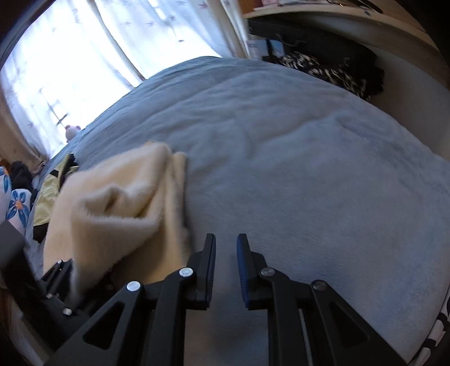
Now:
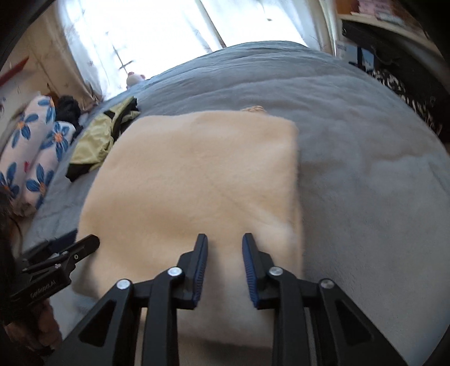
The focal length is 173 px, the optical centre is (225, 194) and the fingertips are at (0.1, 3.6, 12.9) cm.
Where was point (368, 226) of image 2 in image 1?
[254, 203]
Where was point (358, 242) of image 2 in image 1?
[244, 220]
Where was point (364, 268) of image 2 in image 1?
[256, 241]
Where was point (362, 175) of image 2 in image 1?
[246, 160]
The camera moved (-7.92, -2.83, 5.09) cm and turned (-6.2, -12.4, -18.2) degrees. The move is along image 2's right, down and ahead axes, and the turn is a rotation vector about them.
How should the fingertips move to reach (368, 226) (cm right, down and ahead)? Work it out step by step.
Same point in image 1: (254, 203)
Lens distortion: too large to triangulate
Depth: about 13.3 cm
Right of the camera: about 15.1 cm
Down from the camera: about 3.4 cm
From the fingertips = (right, down, depth) - fingertips = (15.1, 3.4, 13.3) - (0.1, 3.6, 12.9) = (15.0, -0.2, 0.4) cm
Would the fingertips close on that exact spot? no
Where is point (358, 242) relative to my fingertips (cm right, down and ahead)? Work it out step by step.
Same point in image 1: (244, 220)
Lens distortion: too large to triangulate
Depth: about 12.9 cm
Right of the camera: about 13.2 cm
Down from the camera: about 4.8 cm
From the fingertips = (right, down, depth) - fingertips = (13.2, 4.8, 12.9) - (0.1, 3.6, 12.9) = (13.1, 1.2, 0.0) cm
Would the fingertips close on that exact spot? no
